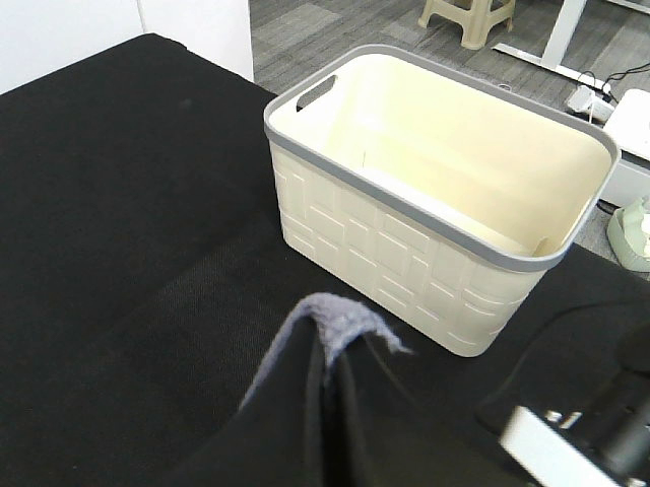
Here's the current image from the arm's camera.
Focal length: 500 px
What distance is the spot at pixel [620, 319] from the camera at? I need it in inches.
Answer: approx. 25.4 in
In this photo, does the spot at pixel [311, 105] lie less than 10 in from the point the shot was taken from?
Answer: no
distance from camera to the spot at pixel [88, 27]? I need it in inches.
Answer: approx. 39.7 in
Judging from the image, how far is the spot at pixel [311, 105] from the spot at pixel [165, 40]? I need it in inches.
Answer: approx. 24.0 in
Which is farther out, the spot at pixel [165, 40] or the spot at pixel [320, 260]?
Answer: the spot at pixel [165, 40]
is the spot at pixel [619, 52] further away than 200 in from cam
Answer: no
